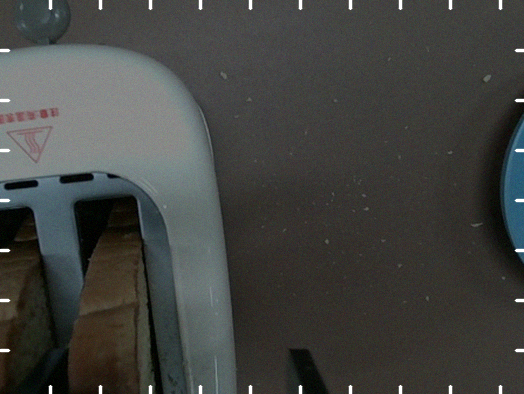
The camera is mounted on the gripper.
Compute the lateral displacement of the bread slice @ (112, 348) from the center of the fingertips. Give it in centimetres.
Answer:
left 1.6
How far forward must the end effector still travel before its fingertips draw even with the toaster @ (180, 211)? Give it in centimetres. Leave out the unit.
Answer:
1.9
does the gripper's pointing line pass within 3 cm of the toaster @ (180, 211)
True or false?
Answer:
false
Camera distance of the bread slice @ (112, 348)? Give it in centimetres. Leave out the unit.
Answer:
12.5
